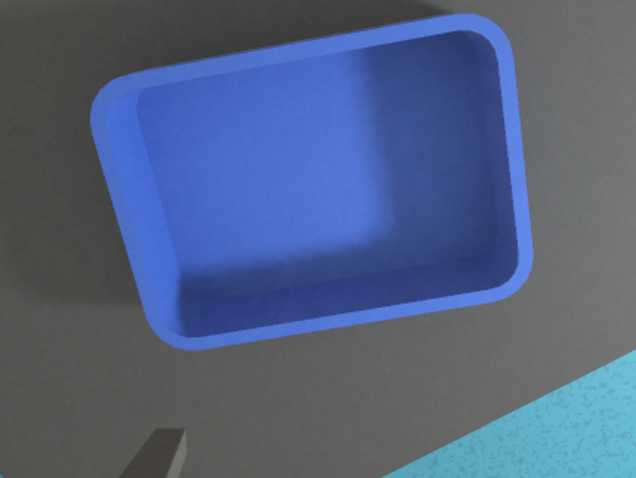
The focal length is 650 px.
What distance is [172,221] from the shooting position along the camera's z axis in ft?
1.106

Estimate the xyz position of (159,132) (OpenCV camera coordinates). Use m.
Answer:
(-0.079, -0.053, 0.322)

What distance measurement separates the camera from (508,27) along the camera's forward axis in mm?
302

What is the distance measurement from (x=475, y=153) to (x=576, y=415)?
169mm

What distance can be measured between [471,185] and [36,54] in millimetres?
223

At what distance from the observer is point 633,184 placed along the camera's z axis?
324 mm

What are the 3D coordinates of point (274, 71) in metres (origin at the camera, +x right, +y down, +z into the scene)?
(-0.021, -0.081, 0.310)

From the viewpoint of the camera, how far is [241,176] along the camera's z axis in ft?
1.076

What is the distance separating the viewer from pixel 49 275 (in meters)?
0.353

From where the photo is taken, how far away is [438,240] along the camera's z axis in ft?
1.099

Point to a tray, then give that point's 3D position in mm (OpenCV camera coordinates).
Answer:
(320,181), at (1, -29, 327)

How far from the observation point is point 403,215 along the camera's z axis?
1.087ft

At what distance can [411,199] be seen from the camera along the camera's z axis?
0.328m
